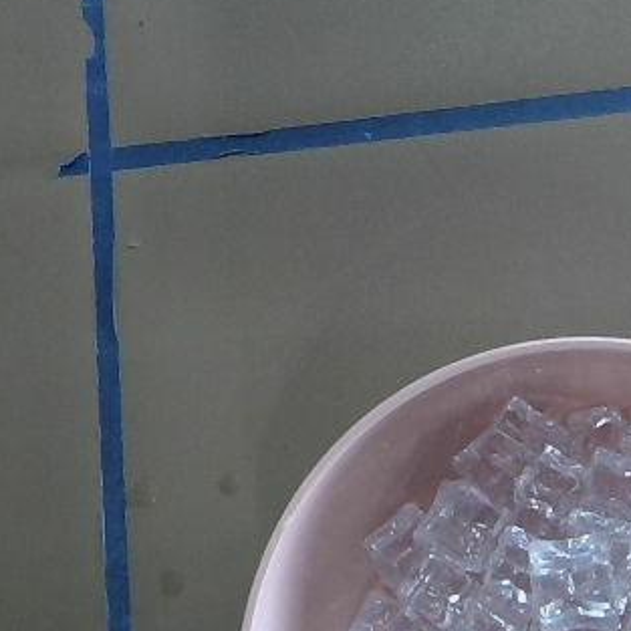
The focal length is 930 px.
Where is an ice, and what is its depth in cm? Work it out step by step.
Pixel: (390, 547)
Edges: (381, 526), (417, 561)
Size in the image = sqrt((417 - 381)^2 + (561 - 526)^2) = 50 px
Real size ≈ 1.7 cm
Depth = focal length * real size / size in the image = 930 * 1.7 / 50 = 31.6 cm
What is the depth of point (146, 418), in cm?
38.1
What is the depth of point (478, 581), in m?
0.31
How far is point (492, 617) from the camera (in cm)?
30.9
